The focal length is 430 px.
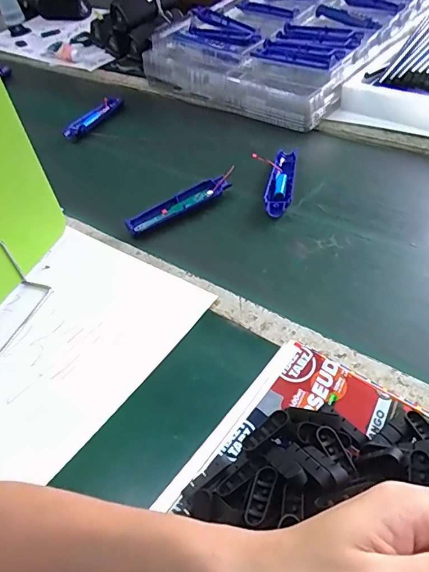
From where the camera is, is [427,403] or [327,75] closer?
[427,403]

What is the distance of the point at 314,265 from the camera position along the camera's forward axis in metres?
0.56

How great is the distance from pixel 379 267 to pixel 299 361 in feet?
0.61

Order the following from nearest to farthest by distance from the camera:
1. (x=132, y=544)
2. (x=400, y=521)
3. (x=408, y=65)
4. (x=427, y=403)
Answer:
(x=400, y=521) → (x=132, y=544) → (x=427, y=403) → (x=408, y=65)

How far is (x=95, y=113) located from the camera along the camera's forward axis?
917mm

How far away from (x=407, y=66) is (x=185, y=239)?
54.9cm

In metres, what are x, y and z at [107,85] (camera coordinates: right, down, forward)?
(-0.260, -0.487, 1.075)

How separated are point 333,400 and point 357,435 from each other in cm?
4.4

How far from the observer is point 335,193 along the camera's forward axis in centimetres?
66.2

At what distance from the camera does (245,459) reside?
0.36 metres

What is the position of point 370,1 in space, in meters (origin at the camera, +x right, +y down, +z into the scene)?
(0.371, -0.676, 1.048)

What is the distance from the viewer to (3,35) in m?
1.57

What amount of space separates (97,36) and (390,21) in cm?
77.5

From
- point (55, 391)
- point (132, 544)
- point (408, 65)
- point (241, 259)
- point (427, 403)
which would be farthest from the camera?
point (408, 65)

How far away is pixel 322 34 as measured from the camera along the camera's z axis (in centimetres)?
93.8

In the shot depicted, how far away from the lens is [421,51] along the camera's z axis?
83.8cm

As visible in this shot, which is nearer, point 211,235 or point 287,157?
point 211,235

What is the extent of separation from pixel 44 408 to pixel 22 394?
2.9cm

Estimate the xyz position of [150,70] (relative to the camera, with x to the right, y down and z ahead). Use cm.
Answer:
(-14.3, -48.2, 98.8)

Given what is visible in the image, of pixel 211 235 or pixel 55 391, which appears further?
pixel 211 235

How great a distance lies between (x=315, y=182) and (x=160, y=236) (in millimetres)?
263

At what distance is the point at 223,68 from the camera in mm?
892

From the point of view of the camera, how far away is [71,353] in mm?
492
